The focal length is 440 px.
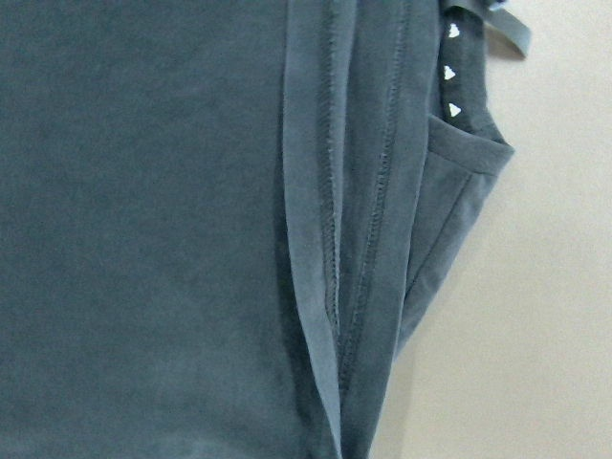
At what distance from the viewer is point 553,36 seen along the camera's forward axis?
0.24m

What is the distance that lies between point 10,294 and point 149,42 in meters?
0.12

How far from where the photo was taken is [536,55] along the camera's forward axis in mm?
235

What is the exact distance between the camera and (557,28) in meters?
0.24

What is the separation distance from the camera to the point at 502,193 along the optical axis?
22.9cm

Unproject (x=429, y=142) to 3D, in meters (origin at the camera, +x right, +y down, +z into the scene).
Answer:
(0.059, -0.041, 0.214)

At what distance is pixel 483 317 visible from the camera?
226 mm

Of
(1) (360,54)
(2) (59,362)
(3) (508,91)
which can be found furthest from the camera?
(3) (508,91)

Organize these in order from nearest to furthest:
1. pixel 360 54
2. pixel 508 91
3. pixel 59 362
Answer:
pixel 59 362 → pixel 360 54 → pixel 508 91

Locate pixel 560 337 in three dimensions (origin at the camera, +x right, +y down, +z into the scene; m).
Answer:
(0.134, 0.058, 0.234)

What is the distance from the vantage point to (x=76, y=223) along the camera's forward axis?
0.611 feet

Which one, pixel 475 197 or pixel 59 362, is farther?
pixel 475 197

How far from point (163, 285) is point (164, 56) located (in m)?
0.10

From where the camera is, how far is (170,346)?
0.19 m

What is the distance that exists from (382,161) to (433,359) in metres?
0.10

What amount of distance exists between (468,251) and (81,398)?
19.0 cm

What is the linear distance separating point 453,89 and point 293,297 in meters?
0.13

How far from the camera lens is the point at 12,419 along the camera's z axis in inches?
7.13

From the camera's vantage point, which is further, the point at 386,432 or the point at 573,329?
the point at 573,329

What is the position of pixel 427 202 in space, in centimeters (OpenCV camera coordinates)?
(5.8, -1.2, 21.4)

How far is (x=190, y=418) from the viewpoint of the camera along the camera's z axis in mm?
191

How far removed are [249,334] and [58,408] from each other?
83 mm

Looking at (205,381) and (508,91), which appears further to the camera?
(508,91)
